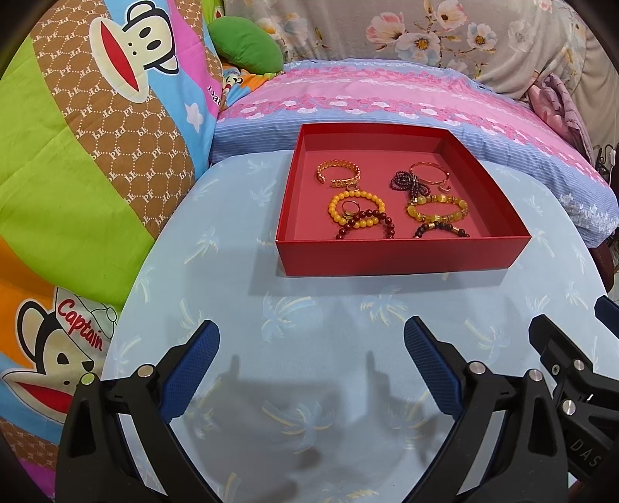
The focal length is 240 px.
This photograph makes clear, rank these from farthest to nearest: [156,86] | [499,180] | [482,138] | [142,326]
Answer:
[482,138] → [499,180] → [156,86] → [142,326]

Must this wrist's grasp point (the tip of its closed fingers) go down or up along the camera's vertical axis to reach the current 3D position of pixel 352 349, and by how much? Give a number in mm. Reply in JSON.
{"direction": "down", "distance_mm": 39}

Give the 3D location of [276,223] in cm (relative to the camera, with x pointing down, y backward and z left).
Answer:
(-3.1, -26.1, 3.7)

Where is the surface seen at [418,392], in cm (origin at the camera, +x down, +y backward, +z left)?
(10.4, -13.9, -8.0)

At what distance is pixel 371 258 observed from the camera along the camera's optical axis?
186mm

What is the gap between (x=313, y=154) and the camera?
0.350 metres

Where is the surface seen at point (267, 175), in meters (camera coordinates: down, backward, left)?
(-0.109, -0.328, 0.061)

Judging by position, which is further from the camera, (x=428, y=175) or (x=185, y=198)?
(x=185, y=198)

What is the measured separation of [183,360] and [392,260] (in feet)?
0.540

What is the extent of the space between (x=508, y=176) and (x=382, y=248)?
0.344 metres

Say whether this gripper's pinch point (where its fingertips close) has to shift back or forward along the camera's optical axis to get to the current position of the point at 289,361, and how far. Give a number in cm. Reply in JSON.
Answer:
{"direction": "forward", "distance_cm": 3.6}

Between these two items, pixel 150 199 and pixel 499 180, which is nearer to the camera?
pixel 150 199

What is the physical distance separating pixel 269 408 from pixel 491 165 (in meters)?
0.480

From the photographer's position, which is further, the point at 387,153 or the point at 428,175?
the point at 387,153

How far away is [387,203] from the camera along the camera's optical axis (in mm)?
265

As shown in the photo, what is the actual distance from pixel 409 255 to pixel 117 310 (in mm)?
339

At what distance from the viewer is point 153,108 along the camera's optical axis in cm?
24.1

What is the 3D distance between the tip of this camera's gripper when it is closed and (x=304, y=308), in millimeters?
65

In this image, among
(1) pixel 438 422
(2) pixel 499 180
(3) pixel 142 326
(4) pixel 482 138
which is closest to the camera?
(1) pixel 438 422

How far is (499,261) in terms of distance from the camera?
7.11 inches

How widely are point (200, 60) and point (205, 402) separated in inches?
23.11

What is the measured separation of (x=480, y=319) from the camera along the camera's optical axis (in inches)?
6.48

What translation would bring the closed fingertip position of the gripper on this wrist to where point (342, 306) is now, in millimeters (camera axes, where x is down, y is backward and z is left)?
(11, -61, -27)

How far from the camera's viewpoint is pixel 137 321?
0.193 meters

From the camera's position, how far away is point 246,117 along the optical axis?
1.345 feet

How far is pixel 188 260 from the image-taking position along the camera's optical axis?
239mm

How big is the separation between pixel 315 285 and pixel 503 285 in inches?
7.59
